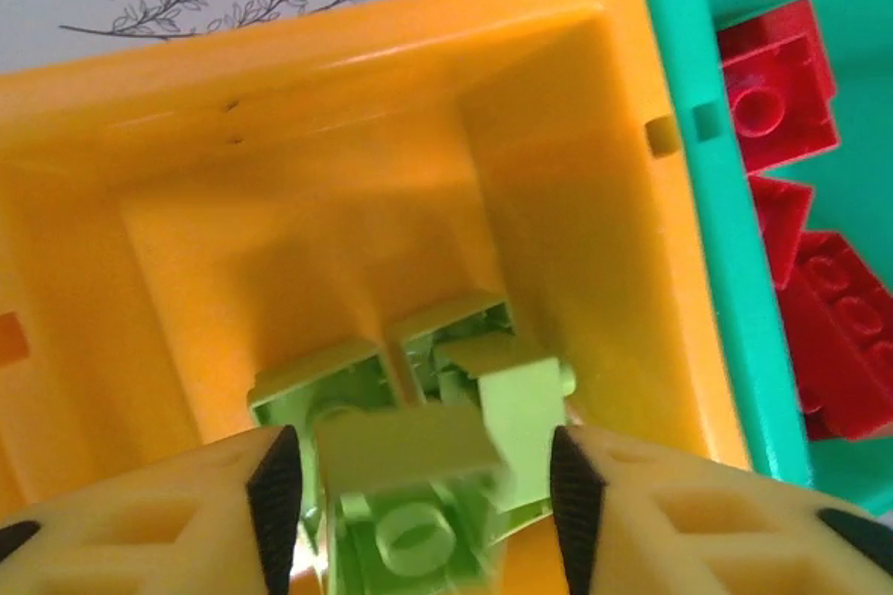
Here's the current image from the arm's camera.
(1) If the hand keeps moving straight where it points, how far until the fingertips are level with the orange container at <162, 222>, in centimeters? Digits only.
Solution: 7
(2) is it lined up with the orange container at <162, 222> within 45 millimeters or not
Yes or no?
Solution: no
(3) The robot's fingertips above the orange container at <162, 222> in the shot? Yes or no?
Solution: no
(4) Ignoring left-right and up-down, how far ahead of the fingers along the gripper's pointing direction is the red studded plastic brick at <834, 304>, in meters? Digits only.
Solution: 0.08
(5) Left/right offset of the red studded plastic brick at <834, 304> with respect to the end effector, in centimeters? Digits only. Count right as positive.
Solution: 13
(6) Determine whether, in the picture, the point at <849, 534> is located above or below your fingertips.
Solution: below
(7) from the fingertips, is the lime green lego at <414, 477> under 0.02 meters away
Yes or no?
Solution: yes
